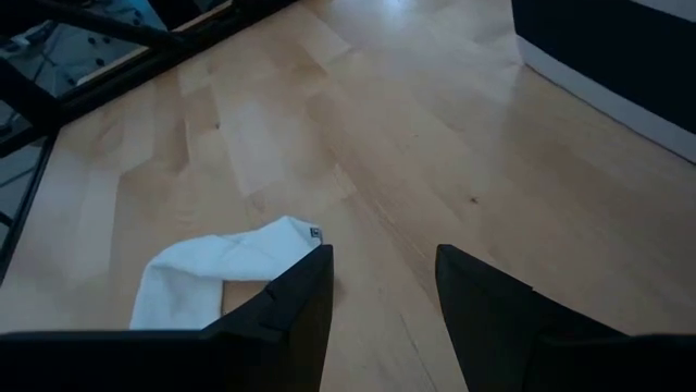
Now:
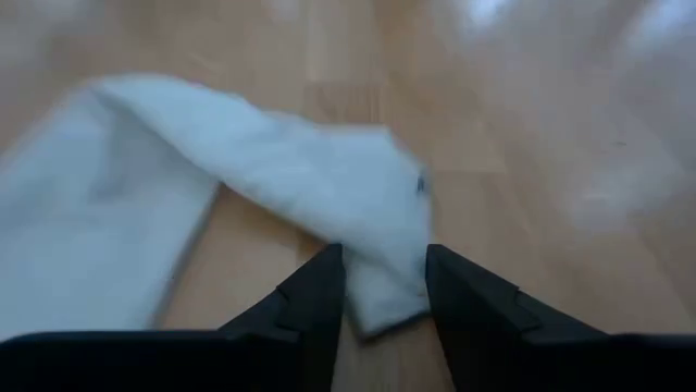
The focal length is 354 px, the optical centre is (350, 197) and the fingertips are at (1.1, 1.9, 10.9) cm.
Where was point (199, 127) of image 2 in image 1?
[199, 259]
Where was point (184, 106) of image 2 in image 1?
[188, 251]
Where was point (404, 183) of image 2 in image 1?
[303, 239]
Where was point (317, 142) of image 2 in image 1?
[254, 239]
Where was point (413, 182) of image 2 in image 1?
[308, 233]
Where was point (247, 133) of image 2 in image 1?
[222, 248]
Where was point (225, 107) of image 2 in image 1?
[206, 244]
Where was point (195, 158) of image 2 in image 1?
[203, 274]
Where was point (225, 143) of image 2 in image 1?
[214, 258]
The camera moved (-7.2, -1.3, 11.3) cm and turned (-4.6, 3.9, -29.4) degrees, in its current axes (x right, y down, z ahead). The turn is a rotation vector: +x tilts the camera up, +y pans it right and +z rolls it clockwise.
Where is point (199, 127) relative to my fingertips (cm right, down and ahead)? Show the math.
Same point in image 1: (199, 259)
Lens distortion: small, but the point shifts too little to triangulate reliably
Depth ≈ 13.4 cm
Right of the camera = (x - centre x) · depth / focal length = (199 - 350) · 13.4 / 354 = -5.7 cm
Down from the camera = (y - centre y) · depth / focal length = (127 - 197) · 13.4 / 354 = -2.6 cm
From the fingertips = (right, down, depth) - fingertips = (-5.7, -2.6, 13.4) - (1.1, 1.9, 10.9) = (-6.8, -4.5, 2.5) cm
Between the fingers? no
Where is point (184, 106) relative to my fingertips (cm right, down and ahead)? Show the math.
Same point in image 1: (188, 251)
Lens distortion: small, but the point shifts too little to triangulate reliably
Depth ≈ 13.8 cm
Right of the camera = (x - centre x) · depth / focal length = (184 - 350) · 13.8 / 354 = -6.5 cm
Down from the camera = (y - centre y) · depth / focal length = (106 - 197) · 13.8 / 354 = -3.5 cm
From the fingertips = (right, down, depth) - fingertips = (-6.5, -3.5, 13.8) - (1.1, 1.9, 10.9) = (-7.6, -5.4, 2.9) cm
Between the fingers? no
